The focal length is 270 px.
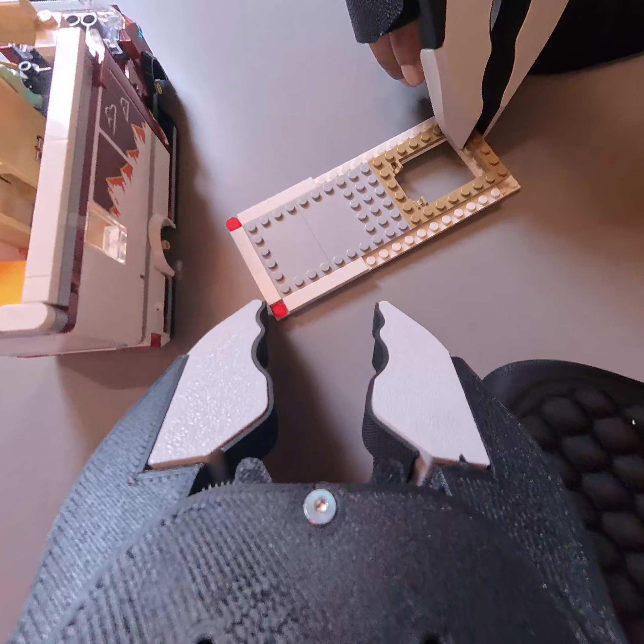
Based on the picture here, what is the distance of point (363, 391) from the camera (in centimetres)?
14.0

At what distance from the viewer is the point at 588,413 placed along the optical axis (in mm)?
119

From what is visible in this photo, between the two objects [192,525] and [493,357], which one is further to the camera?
[493,357]

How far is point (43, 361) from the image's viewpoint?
0.143 m

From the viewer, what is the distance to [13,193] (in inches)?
4.07

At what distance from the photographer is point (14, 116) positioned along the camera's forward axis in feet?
0.341

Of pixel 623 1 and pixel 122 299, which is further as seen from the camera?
pixel 623 1

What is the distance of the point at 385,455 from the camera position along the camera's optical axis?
0.236 feet

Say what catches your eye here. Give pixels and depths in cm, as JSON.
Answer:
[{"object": "flat brick plate assembly", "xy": [313, 240], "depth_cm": 15.4}, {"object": "grey table", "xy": [278, 87], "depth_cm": 17.7}]

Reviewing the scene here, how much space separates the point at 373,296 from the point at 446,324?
0.139ft

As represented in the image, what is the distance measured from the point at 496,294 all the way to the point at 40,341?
20.3 cm

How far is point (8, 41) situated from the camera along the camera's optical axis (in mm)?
102

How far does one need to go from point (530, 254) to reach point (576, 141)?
8.6cm

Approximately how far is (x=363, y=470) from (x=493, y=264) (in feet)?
0.434

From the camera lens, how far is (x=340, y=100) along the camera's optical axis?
6.91 inches

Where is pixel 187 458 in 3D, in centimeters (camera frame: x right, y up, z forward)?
(-3.1, -3.1, 6.1)

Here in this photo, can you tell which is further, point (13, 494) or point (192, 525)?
point (13, 494)

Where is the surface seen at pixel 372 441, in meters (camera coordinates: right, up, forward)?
(0.014, -0.033, 0.075)
